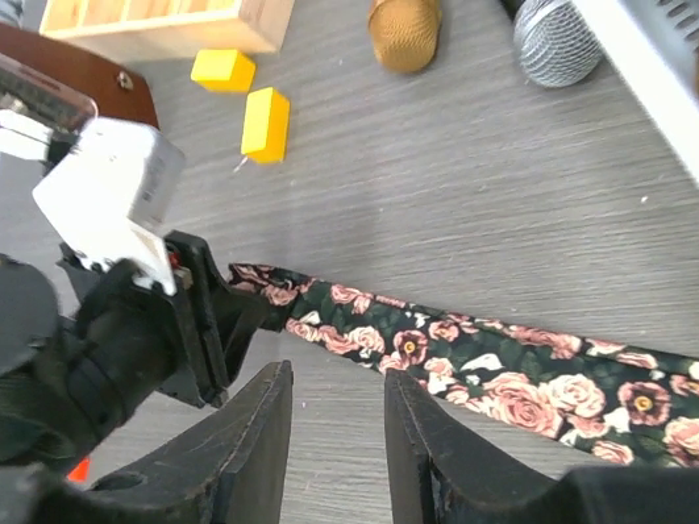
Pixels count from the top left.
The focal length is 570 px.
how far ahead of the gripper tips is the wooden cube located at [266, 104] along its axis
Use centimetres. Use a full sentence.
Moving straight along its axis, the tool tip reaches the level of the wooden cube located at [266, 104] after 32.7cm.
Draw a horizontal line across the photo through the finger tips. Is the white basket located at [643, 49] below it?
No.
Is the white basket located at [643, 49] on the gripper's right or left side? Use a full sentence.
With the gripper as reference, the white basket sits to the right.
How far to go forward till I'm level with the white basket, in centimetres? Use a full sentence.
The forward distance from the fingertips along the gripper's axis to the white basket is 14.0cm.
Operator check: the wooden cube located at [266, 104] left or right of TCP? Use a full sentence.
Relative to my fingers, the wooden cube located at [266, 104] is on my left.
